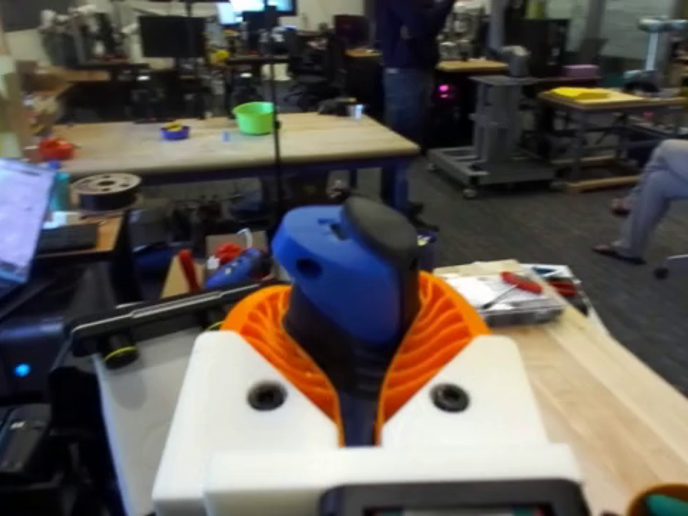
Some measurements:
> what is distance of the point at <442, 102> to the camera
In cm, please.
~492.2 cm
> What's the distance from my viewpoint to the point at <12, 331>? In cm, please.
~133.1 cm
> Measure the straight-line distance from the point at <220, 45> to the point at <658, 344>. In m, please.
~4.784 m
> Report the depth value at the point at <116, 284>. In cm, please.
~175.6 cm
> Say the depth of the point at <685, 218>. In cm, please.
~324.4 cm
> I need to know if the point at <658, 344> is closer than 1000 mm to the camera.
No
